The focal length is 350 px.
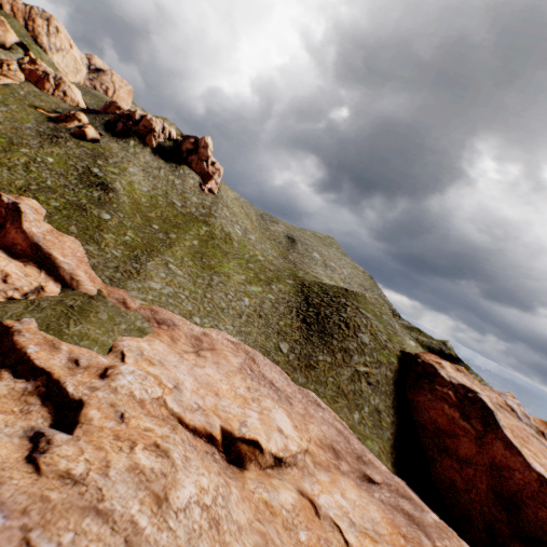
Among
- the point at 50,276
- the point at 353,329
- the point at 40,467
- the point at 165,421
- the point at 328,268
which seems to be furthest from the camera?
the point at 328,268

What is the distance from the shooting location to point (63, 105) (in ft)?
215

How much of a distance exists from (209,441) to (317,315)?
25.4 metres

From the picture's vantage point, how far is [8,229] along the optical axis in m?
30.1

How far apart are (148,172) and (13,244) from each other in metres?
33.1

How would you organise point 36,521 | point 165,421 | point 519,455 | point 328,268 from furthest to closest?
1. point 328,268
2. point 519,455
3. point 165,421
4. point 36,521

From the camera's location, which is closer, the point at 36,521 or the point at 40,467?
the point at 36,521

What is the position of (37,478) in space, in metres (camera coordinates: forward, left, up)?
(12.19, 8.65, -7.48)

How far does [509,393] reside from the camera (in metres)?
47.9

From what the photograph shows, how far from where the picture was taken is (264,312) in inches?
1650

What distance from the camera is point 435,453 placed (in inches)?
1413

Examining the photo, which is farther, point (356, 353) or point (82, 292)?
point (356, 353)

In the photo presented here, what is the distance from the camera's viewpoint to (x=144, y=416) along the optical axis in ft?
58.5

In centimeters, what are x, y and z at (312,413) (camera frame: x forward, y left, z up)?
(2892, -307, -1147)

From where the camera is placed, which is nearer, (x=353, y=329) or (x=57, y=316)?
(x=57, y=316)

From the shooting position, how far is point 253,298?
142 feet

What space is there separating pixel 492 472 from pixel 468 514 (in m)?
4.38

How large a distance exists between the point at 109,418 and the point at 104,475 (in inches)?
141

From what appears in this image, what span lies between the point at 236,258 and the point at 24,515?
41.5m

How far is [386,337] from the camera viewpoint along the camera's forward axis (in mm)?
45219

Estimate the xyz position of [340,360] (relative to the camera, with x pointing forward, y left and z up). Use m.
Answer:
(39.10, -7.25, -9.62)

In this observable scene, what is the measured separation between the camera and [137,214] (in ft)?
152

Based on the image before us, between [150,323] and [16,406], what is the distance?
13.5 metres
